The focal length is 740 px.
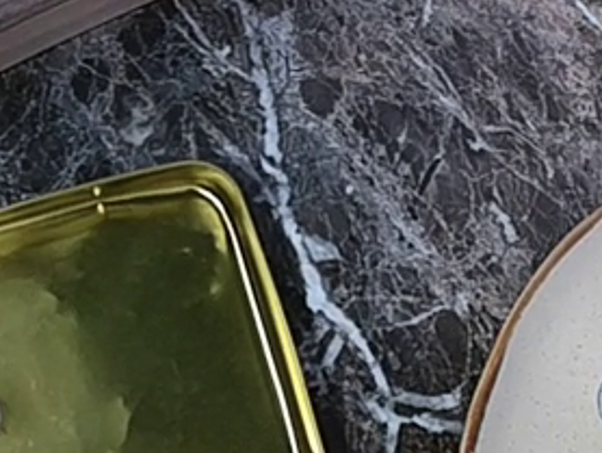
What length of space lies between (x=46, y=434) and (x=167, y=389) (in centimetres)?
4.1

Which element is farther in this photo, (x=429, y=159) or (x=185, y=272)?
(x=429, y=159)

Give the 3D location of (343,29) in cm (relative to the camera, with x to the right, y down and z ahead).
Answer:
(1.7, -7.6, 28.2)

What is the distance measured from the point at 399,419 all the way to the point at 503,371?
0.127 ft

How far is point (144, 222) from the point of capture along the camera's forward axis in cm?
24.0

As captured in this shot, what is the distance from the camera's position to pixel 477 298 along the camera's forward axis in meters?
0.250

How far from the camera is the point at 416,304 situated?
0.246 m

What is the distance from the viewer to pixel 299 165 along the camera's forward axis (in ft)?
0.848

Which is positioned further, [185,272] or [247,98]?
[247,98]

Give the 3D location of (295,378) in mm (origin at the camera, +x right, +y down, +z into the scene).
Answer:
(-1, 46, 224)

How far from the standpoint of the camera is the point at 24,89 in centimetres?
25.6

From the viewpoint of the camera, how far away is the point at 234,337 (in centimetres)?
23.2

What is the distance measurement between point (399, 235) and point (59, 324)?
0.384 ft

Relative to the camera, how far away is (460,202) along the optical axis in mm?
261

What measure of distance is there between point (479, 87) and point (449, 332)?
97mm

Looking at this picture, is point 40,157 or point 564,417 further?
point 40,157

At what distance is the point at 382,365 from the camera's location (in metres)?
0.237
